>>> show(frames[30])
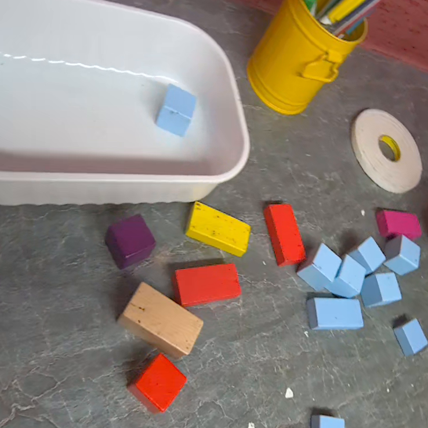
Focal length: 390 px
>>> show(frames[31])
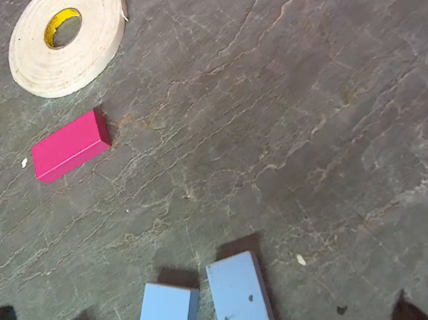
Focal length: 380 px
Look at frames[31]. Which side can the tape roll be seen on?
left
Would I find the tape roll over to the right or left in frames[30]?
right
